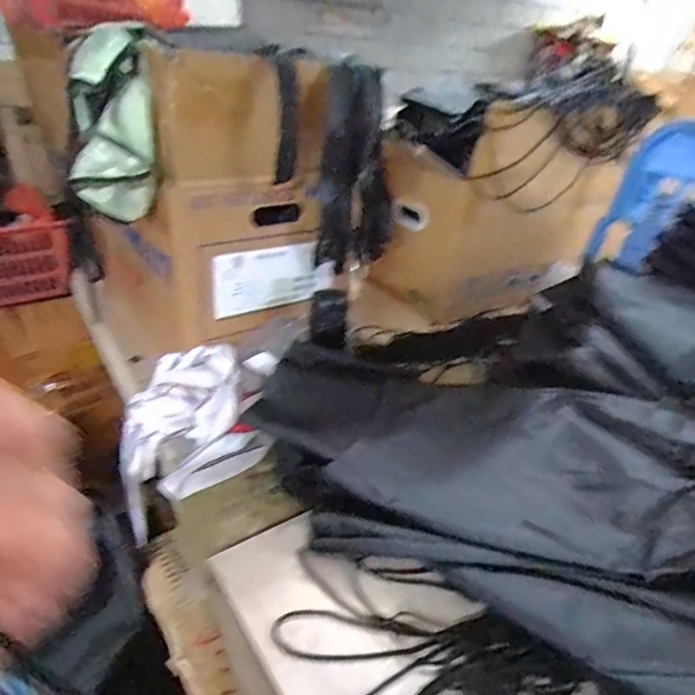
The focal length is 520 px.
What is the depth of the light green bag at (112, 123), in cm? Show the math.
Edge pixels: (112, 22), (112, 220)
True span: about 23.9 cm
Span in the image = 220 - 22 = 198 px
Distance = focal length * true span / span in the image = 520 * 23.9 / 198 = 62.8 cm
